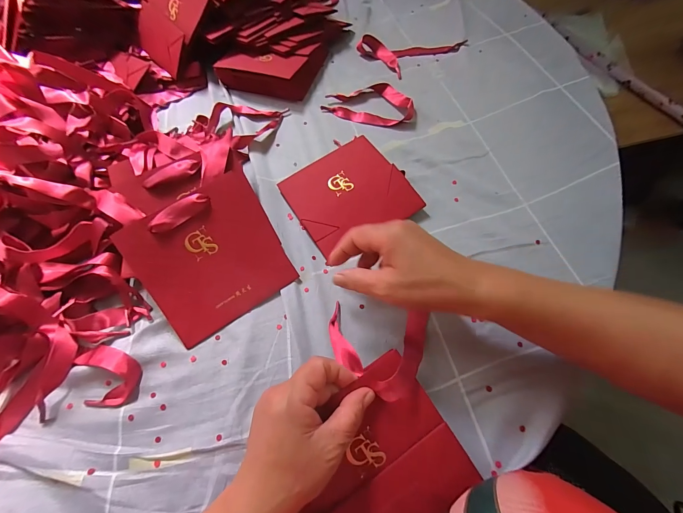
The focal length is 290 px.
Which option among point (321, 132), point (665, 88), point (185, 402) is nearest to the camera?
point (185, 402)

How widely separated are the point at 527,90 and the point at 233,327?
1.849 ft

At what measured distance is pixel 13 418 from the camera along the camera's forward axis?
28.4cm

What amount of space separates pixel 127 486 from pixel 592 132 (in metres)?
0.691

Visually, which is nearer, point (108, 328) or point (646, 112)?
point (108, 328)

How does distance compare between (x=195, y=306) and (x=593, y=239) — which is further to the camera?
(x=593, y=239)

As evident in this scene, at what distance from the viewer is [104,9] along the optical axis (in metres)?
0.534

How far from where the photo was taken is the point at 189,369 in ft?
0.978

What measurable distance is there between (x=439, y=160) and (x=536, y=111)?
0.193 meters

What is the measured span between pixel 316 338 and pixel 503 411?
18.7 cm

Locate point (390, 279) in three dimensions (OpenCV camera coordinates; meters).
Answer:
(0.040, 0.019, 0.238)

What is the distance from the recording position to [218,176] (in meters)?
0.329

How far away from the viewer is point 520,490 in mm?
199

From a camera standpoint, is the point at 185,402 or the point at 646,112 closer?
the point at 185,402

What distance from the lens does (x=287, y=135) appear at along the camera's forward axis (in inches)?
17.62

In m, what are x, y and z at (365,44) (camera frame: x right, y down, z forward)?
(0.042, -0.372, 0.519)

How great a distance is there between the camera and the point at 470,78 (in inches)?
19.40

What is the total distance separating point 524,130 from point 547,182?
4.13 inches

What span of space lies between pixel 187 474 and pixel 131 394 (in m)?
0.095

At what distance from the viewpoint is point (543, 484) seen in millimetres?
202

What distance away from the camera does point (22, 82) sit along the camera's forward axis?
0.345 m

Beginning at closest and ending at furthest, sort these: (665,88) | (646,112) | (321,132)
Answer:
(321,132)
(646,112)
(665,88)

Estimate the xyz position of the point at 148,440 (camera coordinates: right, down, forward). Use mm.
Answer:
(-179, 171, 274)
